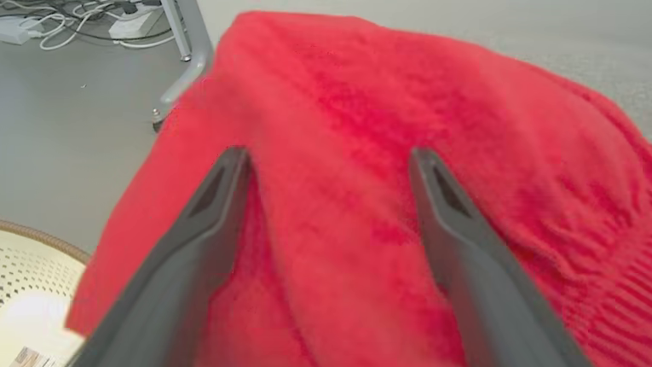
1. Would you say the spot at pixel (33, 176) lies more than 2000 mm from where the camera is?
No
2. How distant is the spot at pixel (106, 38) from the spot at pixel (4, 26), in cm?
35.6
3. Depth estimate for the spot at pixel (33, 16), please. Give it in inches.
46.1
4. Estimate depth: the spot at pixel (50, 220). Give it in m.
0.748
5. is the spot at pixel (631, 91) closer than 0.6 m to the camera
Yes
